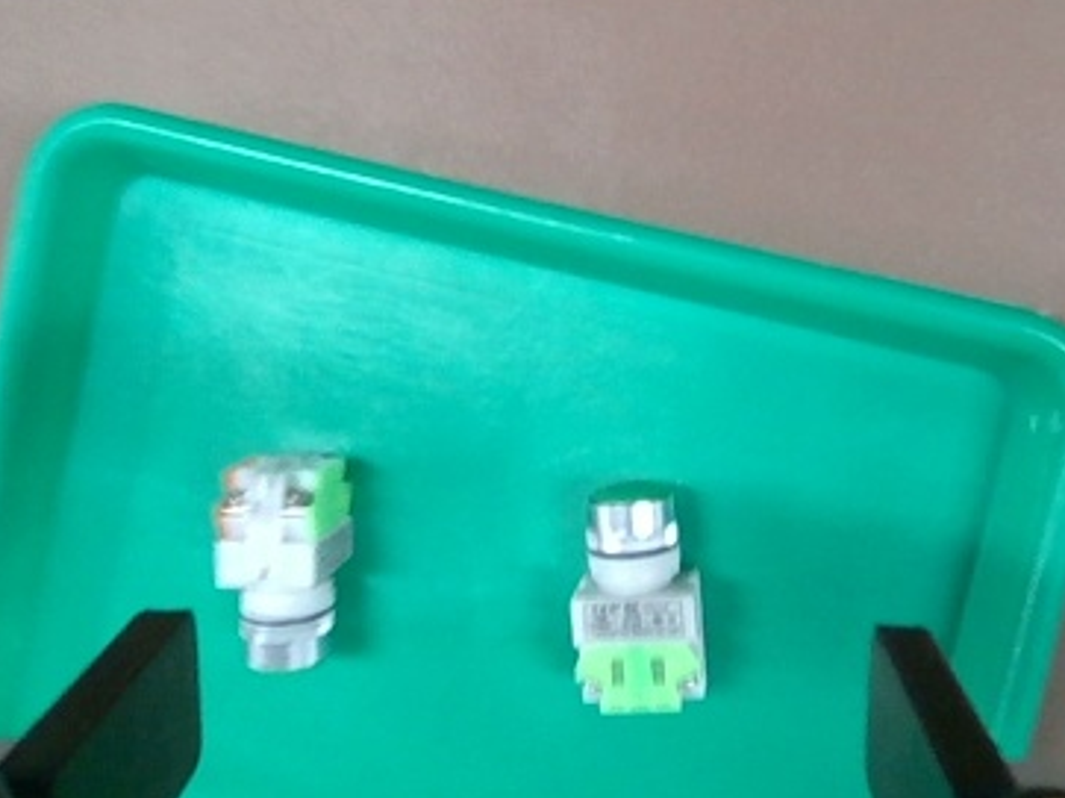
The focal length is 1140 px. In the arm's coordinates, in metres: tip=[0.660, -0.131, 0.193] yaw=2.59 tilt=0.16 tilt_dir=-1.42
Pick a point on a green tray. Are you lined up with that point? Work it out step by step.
Green tray: at (145, 198)
Where the gripper would land: (639, 472)
Gap right in the picture ≈ -0.162 m
Gap up in the picture ≈ 0.090 m
Picture right, in the arm's axes = (cos(yaw), sin(yaw)) = (cos(2.59), sin(2.59)) = (-0.852, 0.524)
Picture up, in the arm's axes = (-sin(yaw), cos(yaw)) = (-0.524, -0.852)
Move = gap right × picture right + gap up × picture up = -0.162 × (-0.852, 0.524) + 0.090 × (-0.524, -0.852) = (0.091, -0.162) m
Target = tip + move = (0.660, -0.131) + (0.091, -0.162) = (0.751, -0.293) m
Distance to move = √(0.091² + (-0.162)²) = 0.186 m
Lined up (within 0.02 m)? 0.186 ≥ 0.02, so no
